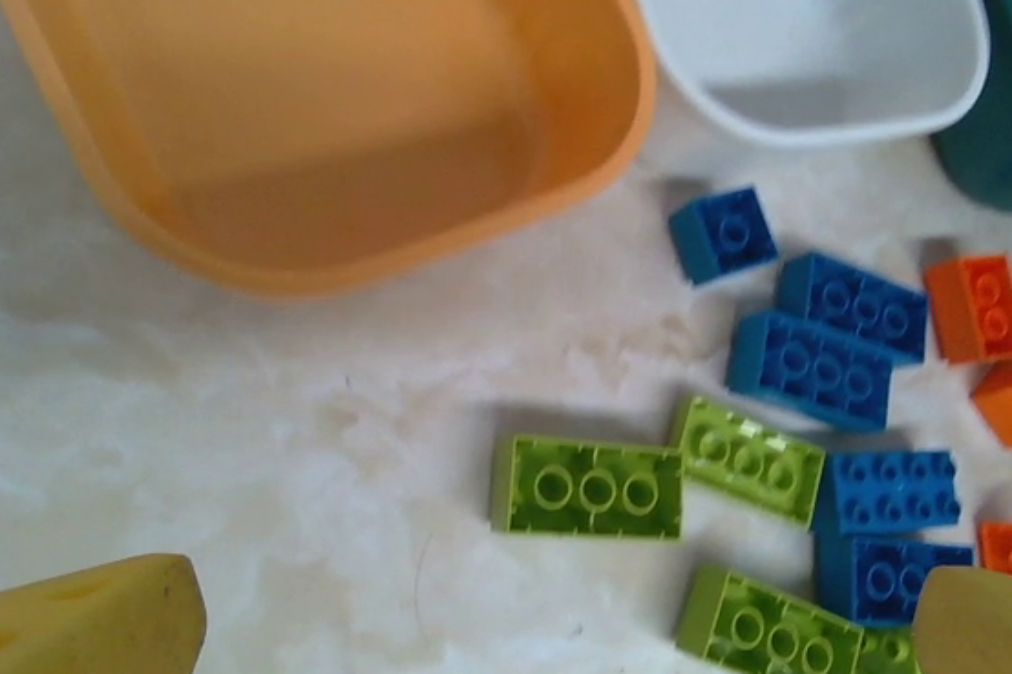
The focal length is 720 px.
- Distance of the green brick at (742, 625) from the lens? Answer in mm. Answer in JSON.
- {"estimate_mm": 257}
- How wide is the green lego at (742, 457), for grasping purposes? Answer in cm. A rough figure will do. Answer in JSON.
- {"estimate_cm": 3}
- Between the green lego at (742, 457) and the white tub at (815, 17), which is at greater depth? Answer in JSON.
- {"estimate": "white tub"}
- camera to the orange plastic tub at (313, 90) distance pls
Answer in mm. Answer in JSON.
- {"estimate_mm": 248}
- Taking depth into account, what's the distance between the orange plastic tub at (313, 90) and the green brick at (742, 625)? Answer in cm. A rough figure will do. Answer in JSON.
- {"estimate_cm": 24}
